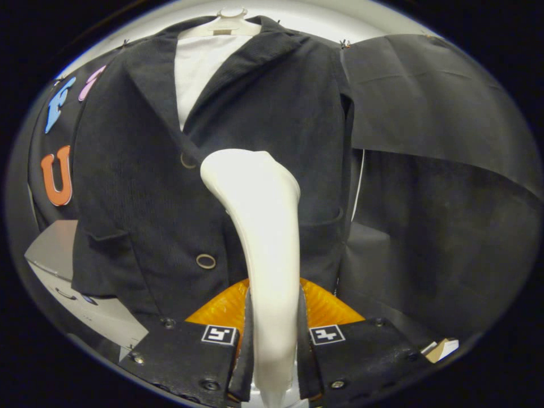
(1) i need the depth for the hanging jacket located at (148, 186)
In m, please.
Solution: Roughly 0.142 m from the viewpoint.
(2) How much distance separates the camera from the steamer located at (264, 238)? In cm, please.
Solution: Roughly 11.8 cm from the viewpoint.
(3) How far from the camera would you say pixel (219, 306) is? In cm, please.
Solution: I'd estimate 9.2 cm.
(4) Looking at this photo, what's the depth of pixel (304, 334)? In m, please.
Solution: That's 0.063 m.
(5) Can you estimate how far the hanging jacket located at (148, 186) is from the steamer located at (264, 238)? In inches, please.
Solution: 4.8 in
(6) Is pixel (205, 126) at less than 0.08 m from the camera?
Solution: No.
